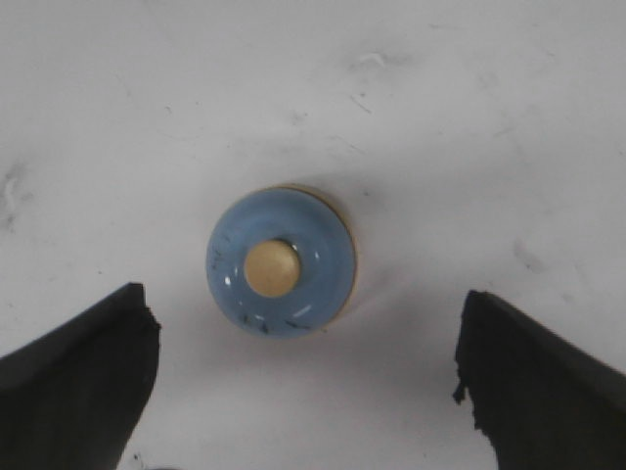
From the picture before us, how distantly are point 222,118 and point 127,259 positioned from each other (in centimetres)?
7.5

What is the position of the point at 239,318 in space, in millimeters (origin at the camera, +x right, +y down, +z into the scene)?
(-28, 40, 181)

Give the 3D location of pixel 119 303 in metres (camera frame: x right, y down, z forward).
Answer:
(-0.038, 0.018, 0.095)

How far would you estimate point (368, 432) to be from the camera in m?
0.206

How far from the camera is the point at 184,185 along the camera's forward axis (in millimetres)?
215

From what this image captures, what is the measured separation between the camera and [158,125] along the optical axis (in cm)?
21.7

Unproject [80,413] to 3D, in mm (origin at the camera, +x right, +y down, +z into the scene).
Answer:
(-38, 32, 78)

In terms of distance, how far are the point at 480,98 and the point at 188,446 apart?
0.198m

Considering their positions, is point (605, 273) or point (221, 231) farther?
point (605, 273)

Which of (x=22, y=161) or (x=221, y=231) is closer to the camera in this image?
(x=221, y=231)

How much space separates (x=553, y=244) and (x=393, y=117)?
88 mm

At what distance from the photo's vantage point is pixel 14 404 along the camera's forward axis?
6.3 centimetres

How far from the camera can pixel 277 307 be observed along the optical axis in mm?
175

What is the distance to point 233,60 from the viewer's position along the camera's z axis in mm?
219

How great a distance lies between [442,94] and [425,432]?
0.482 ft

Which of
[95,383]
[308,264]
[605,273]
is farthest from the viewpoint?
[605,273]

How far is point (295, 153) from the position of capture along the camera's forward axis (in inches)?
8.47

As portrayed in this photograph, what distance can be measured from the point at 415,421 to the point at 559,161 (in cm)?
12.9

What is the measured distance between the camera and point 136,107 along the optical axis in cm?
21.8

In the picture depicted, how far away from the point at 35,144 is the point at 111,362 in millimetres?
167

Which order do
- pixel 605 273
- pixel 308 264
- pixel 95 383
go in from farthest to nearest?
pixel 605 273, pixel 308 264, pixel 95 383

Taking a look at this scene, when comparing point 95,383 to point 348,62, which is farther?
point 348,62

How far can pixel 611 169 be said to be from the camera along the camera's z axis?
21.0 centimetres
